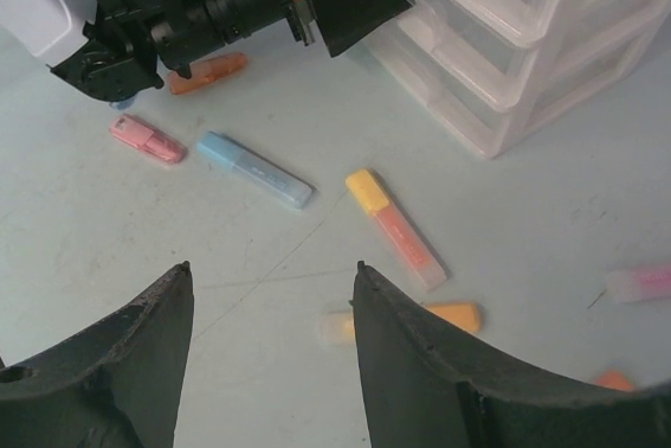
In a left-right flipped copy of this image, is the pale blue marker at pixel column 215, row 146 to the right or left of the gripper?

right

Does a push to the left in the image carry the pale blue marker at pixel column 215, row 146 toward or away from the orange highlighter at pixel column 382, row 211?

away from

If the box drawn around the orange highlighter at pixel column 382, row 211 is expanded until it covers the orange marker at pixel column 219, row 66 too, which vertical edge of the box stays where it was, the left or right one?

right

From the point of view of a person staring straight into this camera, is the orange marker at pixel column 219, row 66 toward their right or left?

right

